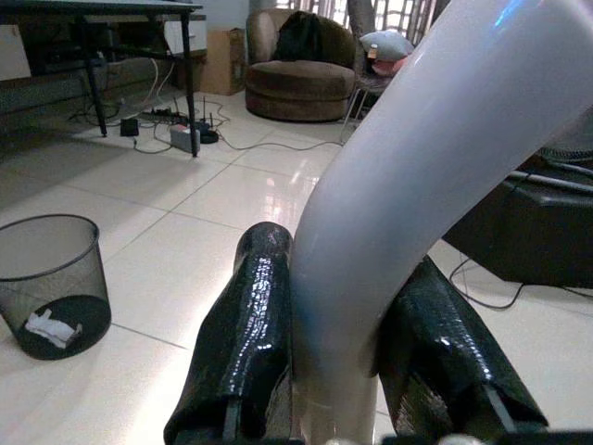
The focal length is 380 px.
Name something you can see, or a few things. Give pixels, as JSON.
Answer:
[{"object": "curved white dustpan handle", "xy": [435, 157]}]

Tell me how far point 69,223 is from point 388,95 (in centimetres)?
93.3

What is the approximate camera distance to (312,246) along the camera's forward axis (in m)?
0.066

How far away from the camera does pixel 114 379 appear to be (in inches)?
30.57

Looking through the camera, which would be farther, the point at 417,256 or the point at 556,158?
the point at 556,158

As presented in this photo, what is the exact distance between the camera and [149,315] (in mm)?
920

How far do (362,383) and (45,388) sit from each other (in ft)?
2.958

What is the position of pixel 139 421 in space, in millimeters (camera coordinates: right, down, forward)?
(-294, 379, 706)

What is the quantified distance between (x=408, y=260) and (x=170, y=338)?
90.2cm

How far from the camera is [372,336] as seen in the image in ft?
0.225

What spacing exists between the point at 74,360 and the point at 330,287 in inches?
36.68

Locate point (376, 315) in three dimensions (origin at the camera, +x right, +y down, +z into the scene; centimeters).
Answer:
(1.4, 1.7, 6.6)

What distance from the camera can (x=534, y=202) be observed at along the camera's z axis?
1.057 m

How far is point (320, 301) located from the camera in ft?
0.218

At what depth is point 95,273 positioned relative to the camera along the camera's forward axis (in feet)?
2.624

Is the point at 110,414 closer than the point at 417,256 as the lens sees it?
No

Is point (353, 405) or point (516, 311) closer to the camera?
point (353, 405)

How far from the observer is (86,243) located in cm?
85.4
